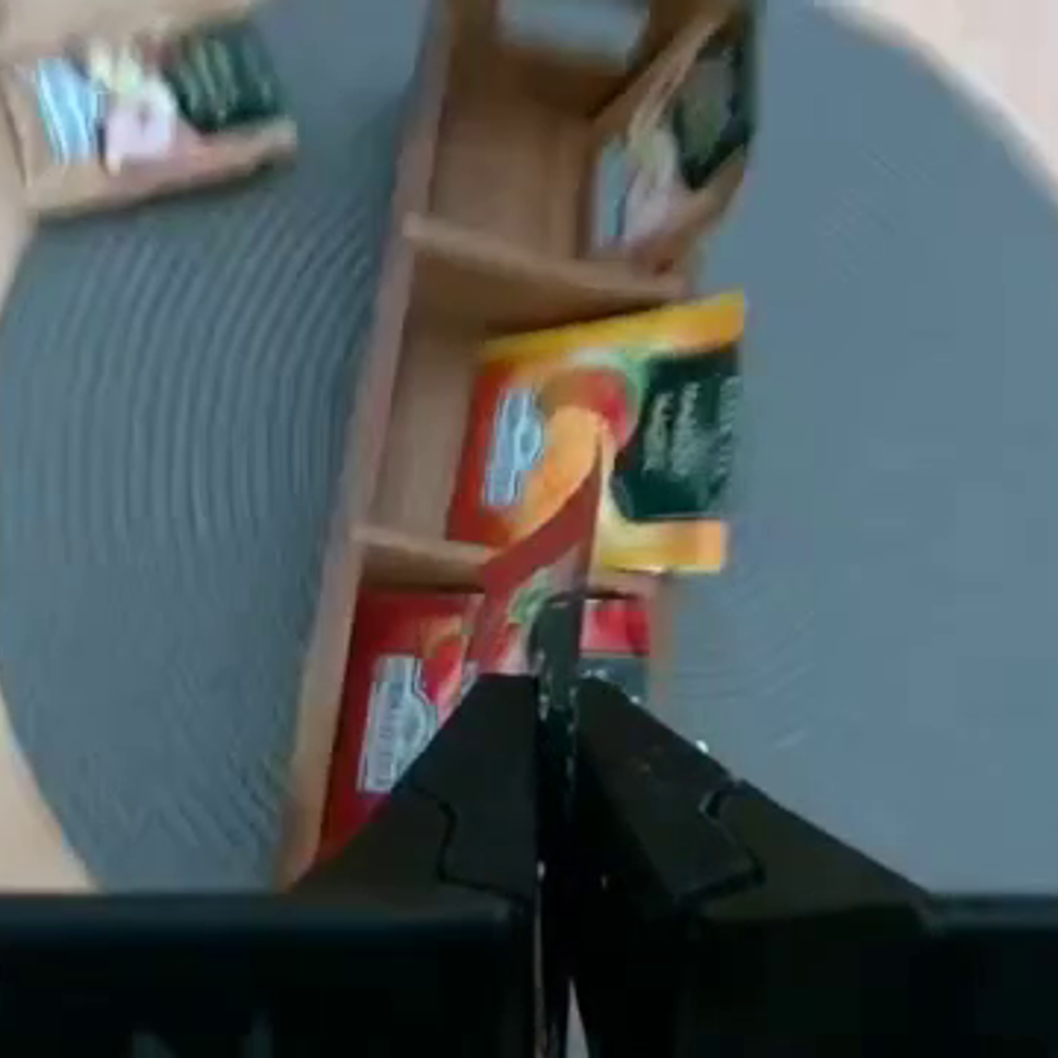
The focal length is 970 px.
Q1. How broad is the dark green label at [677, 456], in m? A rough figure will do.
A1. Just about 0.02 m.

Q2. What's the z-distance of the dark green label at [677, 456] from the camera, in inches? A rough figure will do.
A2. 9 in from the camera.

